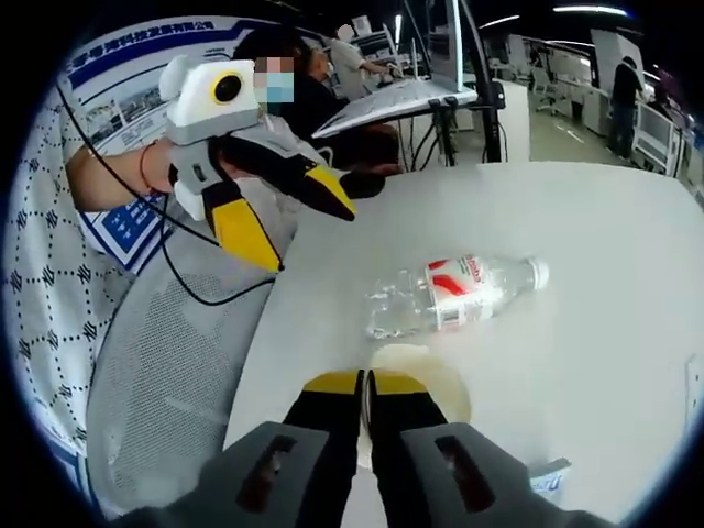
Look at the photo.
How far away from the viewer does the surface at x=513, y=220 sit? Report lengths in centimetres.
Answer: about 25.8 cm
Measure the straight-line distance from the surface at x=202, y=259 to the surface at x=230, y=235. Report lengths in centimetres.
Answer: about 19.5 cm
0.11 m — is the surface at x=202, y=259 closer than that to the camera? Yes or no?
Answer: no
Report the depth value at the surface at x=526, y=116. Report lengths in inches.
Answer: about 42.9 in
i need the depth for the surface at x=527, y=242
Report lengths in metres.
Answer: about 0.229 m
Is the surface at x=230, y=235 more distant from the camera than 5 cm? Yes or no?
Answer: yes
